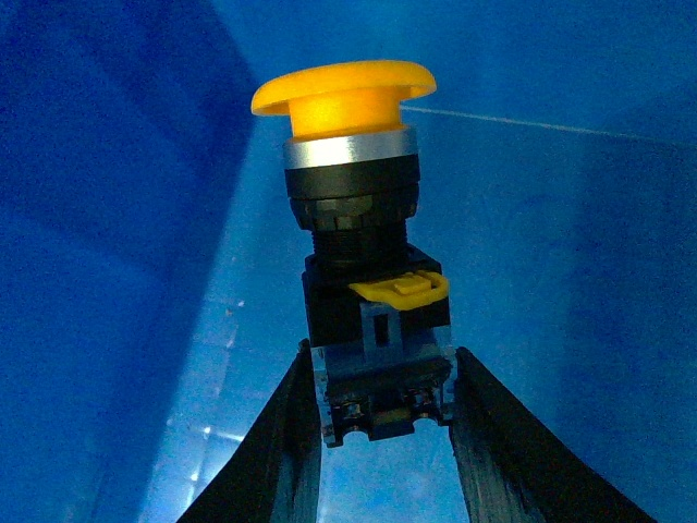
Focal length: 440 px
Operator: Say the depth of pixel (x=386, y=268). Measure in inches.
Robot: 3.6 in.
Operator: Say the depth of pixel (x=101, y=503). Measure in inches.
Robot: 8.5 in.
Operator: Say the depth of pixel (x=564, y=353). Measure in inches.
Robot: 8.8 in.
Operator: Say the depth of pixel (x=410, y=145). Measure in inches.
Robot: 3.3 in.
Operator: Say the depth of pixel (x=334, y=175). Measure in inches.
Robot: 3.2 in.
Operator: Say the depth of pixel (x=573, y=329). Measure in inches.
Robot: 8.9 in.
